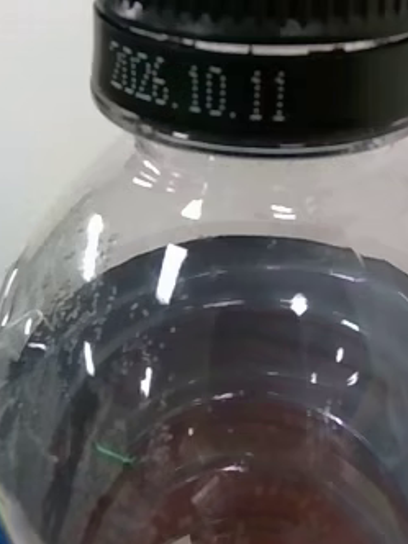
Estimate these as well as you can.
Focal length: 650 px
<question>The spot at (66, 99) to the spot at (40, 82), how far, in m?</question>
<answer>That's roughly 0.019 m.</answer>
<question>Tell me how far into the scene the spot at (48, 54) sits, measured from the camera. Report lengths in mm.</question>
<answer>288 mm.</answer>
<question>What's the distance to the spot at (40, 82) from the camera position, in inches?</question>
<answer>11.8 in, roughly.</answer>
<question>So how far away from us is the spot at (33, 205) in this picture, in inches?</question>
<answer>Roughly 13.7 in.</answer>
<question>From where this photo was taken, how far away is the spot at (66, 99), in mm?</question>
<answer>That's 292 mm.</answer>
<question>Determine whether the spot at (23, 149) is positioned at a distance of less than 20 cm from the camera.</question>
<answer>No</answer>
